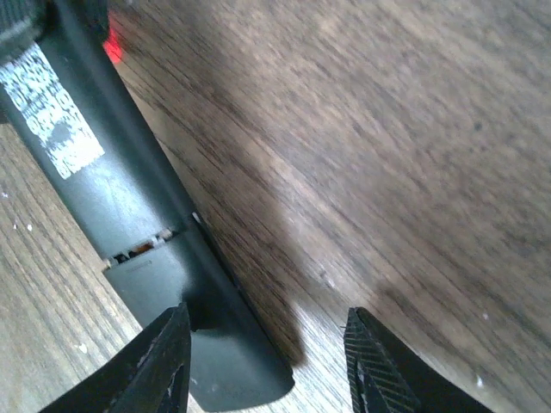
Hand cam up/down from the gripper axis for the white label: up
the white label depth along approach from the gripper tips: 2.0 centimetres
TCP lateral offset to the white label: left 6.2 centimetres
